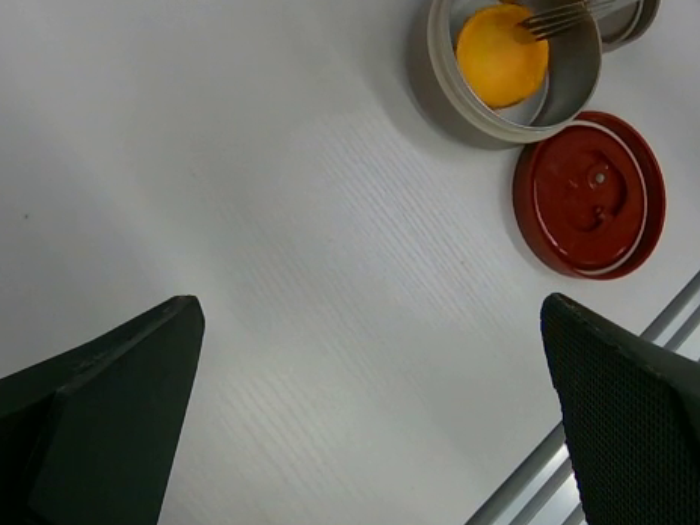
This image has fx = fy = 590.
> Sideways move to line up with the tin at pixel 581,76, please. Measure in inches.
5.4 right
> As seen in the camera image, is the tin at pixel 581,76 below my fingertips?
no
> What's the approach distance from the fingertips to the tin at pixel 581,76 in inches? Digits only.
9.4
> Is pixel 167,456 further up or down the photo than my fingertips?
down
